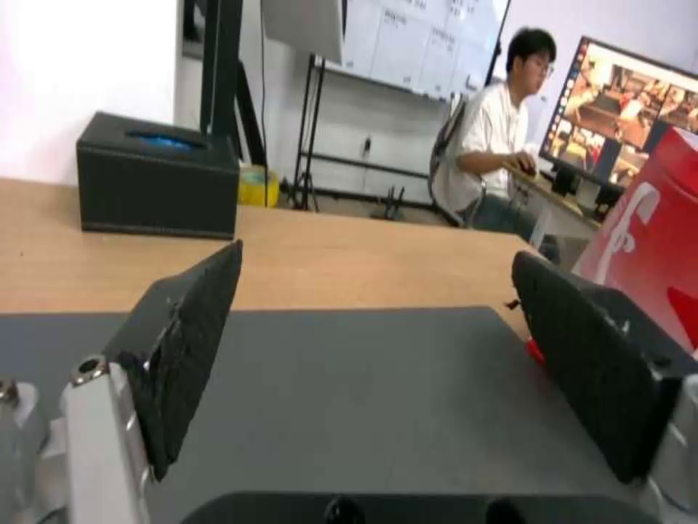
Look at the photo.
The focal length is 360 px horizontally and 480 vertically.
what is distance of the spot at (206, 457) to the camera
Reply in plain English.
Close to 301 mm.
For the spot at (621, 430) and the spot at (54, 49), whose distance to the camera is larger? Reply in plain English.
The spot at (54, 49) is further.
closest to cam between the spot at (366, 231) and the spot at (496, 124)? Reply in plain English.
Pretty sure it's the spot at (366, 231).
